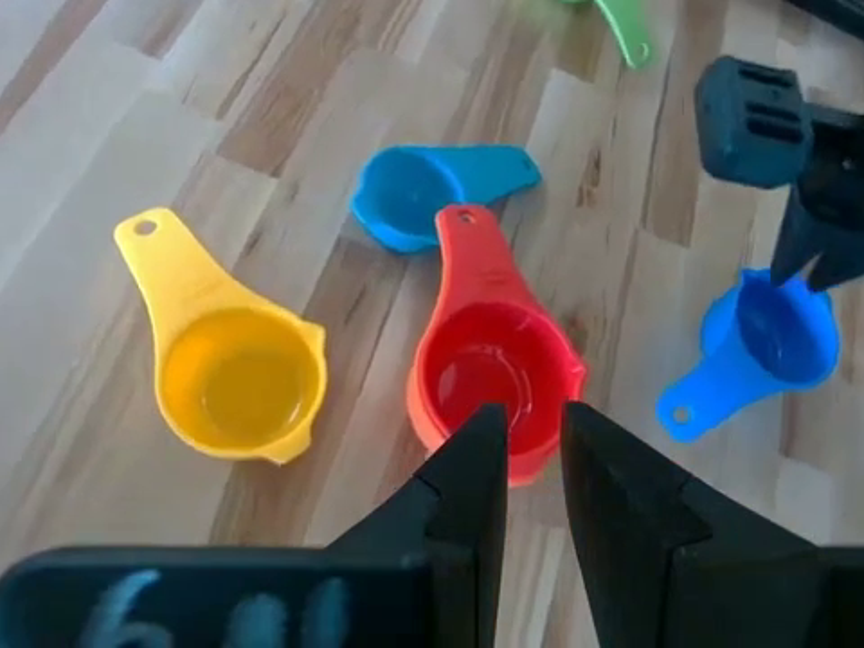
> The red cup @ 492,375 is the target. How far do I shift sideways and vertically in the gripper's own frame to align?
1 cm left, 8 cm down
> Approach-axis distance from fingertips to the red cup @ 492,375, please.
20 cm
